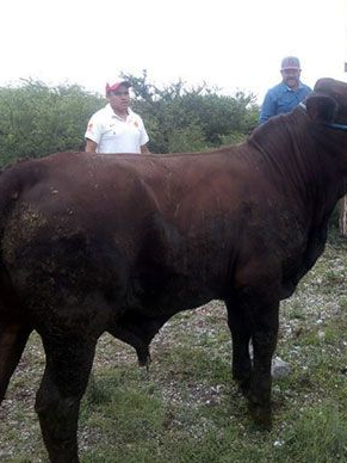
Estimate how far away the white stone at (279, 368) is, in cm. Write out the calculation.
Endpoints: (278, 356), (278, 379)
Actual size ≈ 17.1 cm
Size in pixels = 379 - 356 = 23 px
Focal length ≈ 620 px
Depth = focal length * actual size / size in pixels = 620 * 17.1 / 23 = 461.0 cm
